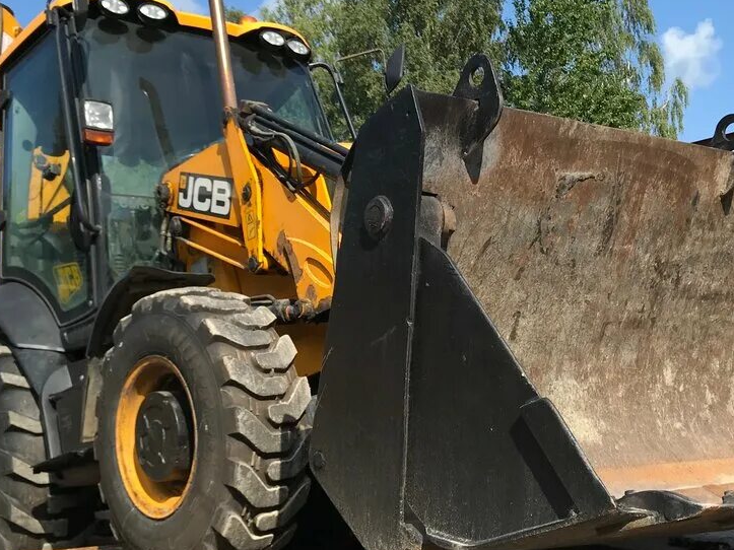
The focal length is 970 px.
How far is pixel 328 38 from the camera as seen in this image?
26.6 meters

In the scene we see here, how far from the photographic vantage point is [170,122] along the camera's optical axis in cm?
445

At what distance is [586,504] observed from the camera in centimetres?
182

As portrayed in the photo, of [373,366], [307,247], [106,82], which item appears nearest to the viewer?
[373,366]

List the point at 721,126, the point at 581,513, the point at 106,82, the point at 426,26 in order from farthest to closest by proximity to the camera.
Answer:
the point at 426,26 > the point at 106,82 > the point at 721,126 > the point at 581,513

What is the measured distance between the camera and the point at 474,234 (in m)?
2.45

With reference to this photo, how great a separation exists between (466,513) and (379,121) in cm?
94

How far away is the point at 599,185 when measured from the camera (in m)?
2.66

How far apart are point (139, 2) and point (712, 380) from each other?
9.84ft

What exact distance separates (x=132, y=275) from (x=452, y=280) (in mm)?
1797

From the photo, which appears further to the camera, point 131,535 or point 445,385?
point 131,535

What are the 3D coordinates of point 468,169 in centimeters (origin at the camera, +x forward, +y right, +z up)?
(239, 25, 26)

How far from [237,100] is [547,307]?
2.01 m

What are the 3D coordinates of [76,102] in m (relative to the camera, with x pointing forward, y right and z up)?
(4.29, -1.28, 0.76)

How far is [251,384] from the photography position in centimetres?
291

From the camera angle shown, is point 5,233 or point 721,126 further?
point 5,233

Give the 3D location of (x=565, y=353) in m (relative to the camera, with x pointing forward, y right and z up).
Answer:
(2.68, 0.55, -0.22)

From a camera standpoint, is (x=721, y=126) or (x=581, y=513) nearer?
(x=581, y=513)

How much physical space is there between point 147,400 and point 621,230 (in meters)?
1.65

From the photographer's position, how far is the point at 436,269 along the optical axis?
2.17 metres

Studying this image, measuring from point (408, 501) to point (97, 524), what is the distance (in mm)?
2607

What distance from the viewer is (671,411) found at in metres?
2.82

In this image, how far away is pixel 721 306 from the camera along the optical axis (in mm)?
2987
